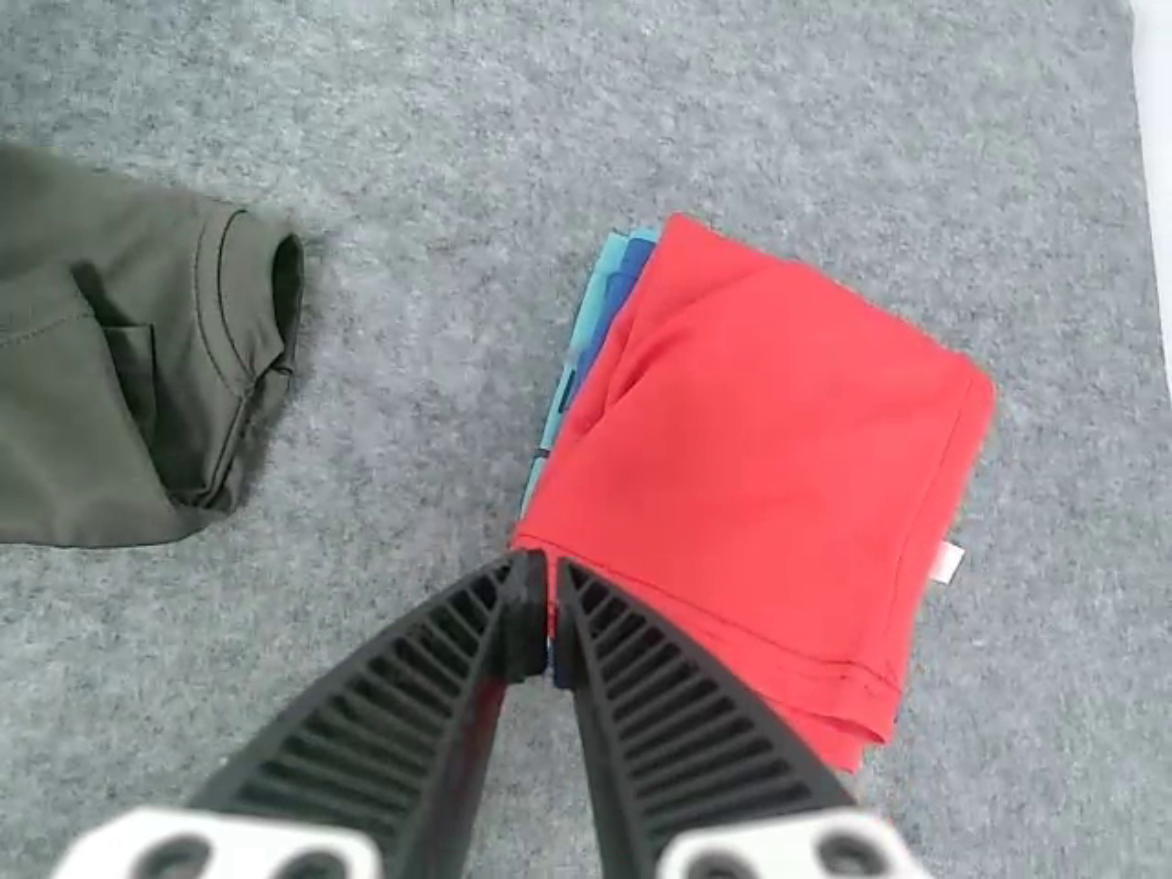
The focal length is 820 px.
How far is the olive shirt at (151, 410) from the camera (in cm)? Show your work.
Actual size ≈ 13.0 cm
Edges: (151, 185), (151, 544)
Size in the image = 544 - 185 = 359 px
Depth = focal length × actual size / size in the image = 820 × 13.0 / 359 = 29.7 cm
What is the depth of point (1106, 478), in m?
0.446
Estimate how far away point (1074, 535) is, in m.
0.431
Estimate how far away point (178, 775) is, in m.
0.273
